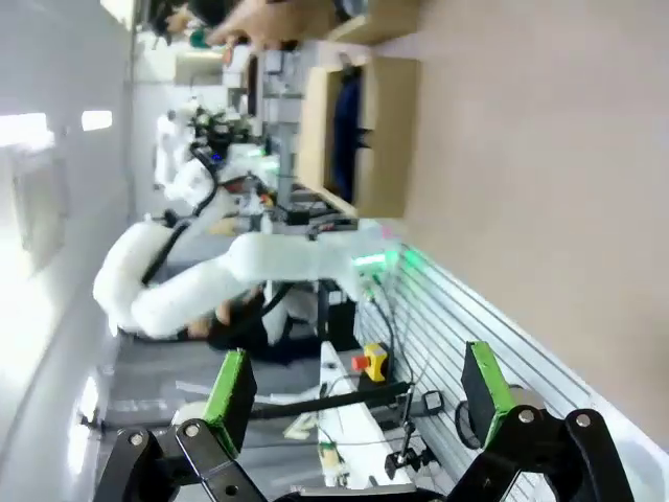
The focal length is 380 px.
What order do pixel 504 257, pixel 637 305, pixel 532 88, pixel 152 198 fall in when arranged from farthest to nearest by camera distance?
pixel 152 198
pixel 504 257
pixel 532 88
pixel 637 305

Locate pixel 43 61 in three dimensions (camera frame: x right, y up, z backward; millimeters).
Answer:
(-2341, 1595, -2104)

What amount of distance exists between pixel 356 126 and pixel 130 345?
4551 mm

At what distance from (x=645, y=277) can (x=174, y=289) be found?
2.813 feet

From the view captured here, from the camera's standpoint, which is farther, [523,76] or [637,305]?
[523,76]

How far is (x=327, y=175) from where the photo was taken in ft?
2.35

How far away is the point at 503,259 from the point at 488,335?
0.915ft

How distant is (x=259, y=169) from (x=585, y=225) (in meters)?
2.30

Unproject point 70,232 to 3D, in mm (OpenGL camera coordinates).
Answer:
(-2469, 252, -2967)

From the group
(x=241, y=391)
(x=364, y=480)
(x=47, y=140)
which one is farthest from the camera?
(x=47, y=140)

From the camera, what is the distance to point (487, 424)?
10.0 cm

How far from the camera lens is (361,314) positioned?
3.751 ft

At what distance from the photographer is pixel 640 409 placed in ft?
0.70

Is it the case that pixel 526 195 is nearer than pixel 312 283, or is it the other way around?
pixel 526 195

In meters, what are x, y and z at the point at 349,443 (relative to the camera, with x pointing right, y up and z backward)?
(0.044, -0.539, -1.027)

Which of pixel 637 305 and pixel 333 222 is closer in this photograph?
pixel 637 305

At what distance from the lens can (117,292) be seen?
0.80m

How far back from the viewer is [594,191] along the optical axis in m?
0.26

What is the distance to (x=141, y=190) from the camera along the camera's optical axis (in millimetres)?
4899

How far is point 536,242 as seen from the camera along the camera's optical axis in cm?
33.5

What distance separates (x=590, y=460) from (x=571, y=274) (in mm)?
272

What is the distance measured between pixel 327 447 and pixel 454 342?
2.361 ft

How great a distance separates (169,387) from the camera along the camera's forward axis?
3.75 metres
